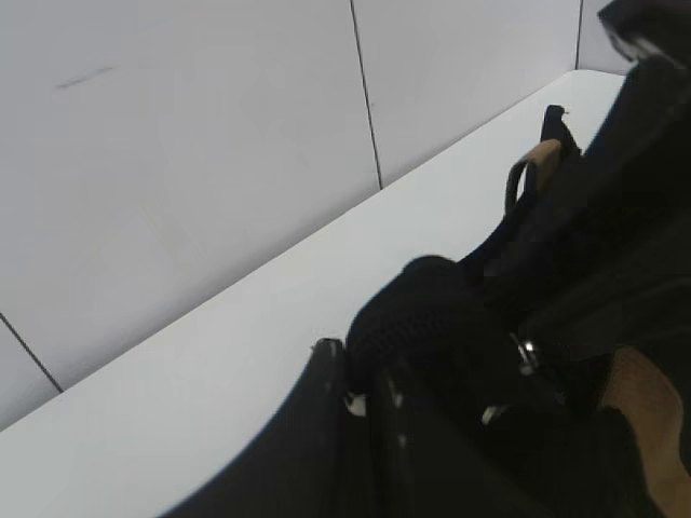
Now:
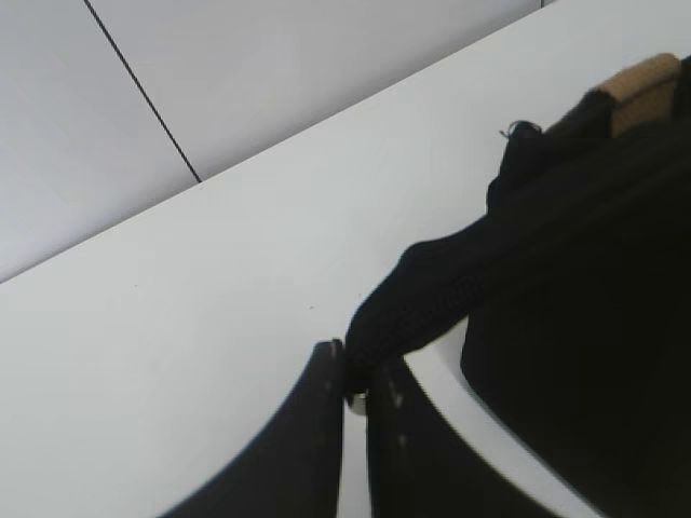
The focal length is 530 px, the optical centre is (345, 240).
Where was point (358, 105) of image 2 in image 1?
[226, 293]
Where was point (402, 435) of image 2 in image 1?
on the gripper
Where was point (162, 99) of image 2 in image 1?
[17, 315]
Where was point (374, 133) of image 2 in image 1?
[241, 319]
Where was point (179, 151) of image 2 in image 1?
[37, 363]
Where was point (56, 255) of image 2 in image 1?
out of view
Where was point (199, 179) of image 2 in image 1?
[60, 389]
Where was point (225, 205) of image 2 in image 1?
[87, 415]
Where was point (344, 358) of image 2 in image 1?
on the gripper
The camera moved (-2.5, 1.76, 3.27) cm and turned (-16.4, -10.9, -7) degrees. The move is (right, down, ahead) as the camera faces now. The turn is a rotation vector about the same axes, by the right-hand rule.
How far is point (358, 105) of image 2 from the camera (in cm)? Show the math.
In image 1: (226, 293)
Lens distortion: small
Corrected for the turn = (226, 293) rotated by (16.4, 10.9, 7) degrees = (332, 132)
Disparity in y = 132 - 105 = 27 px
Pixels from centre = 132 - 240 = -108 px
Depth = (focal length * move down - pixels from centre * move ahead) / disparity = (530 * 1.76 - (-108) * 3.27) / 27 = (932.8 - (-353.16)) / 27 = 1285.96 / 27 = 47.6 cm
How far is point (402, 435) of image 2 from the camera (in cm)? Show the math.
In image 1: it moves with the camera, so can't triangulate
Depth: about 8.1 cm
